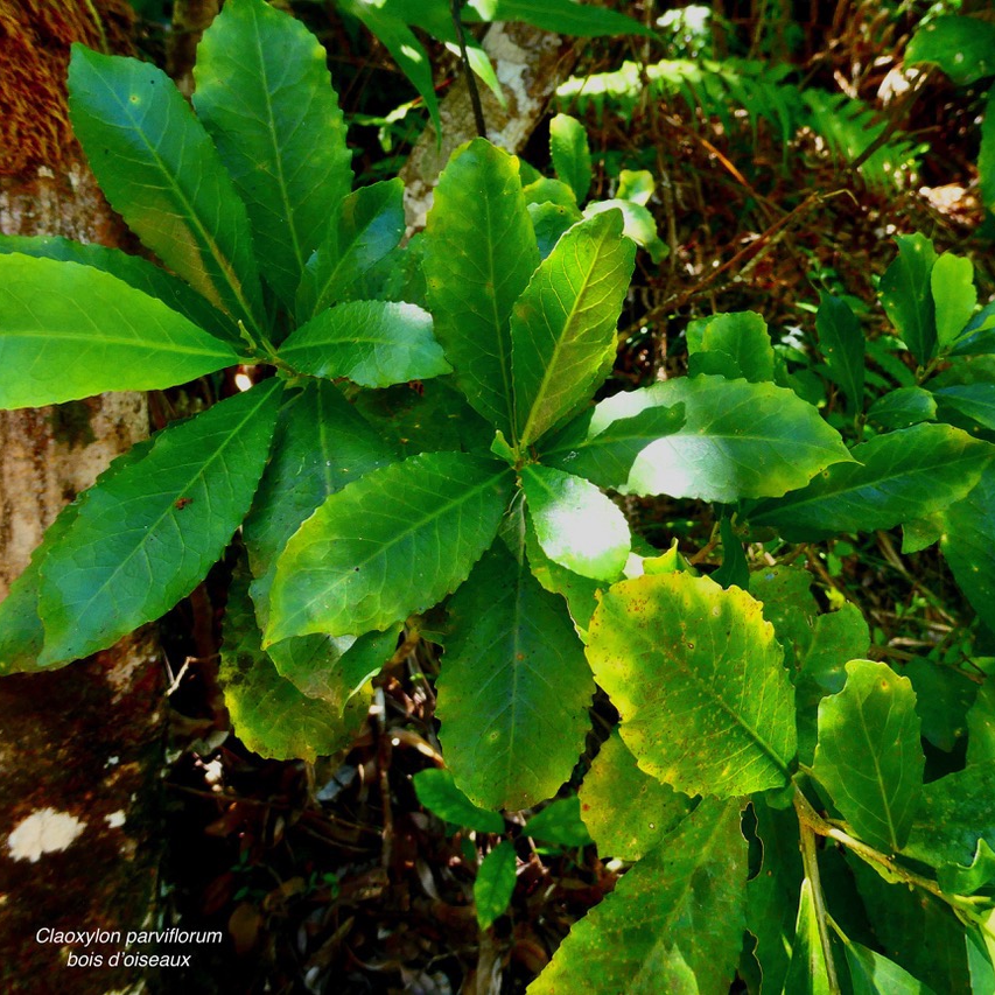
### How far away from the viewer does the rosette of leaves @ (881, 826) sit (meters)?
0.309 m

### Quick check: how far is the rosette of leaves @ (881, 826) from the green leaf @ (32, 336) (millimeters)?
333 mm

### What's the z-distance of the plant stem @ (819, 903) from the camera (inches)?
12.2 in

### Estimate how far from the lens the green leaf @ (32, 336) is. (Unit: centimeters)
29.1 cm

